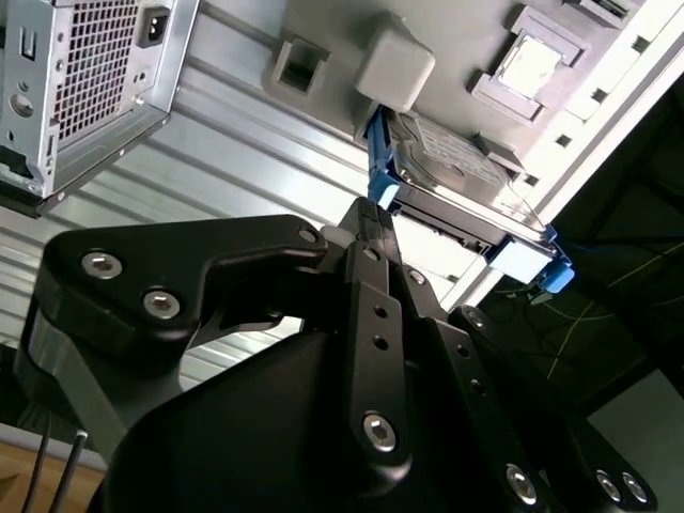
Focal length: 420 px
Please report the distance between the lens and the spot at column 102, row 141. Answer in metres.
0.260 m

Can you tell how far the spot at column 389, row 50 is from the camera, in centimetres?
18.2 cm

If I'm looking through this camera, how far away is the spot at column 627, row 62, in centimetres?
31.1 cm

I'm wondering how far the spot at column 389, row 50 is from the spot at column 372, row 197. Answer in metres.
0.065 m

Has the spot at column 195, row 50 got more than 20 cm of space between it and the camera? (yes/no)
yes

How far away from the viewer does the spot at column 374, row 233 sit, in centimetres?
14.5 cm

